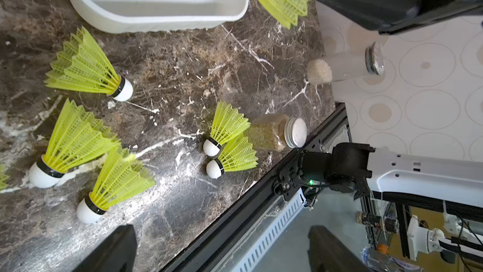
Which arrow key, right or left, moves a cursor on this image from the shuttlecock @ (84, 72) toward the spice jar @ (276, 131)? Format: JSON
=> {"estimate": "right"}
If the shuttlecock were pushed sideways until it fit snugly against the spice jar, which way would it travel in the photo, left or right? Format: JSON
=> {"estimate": "right"}
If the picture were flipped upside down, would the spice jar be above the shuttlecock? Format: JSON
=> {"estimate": "yes"}
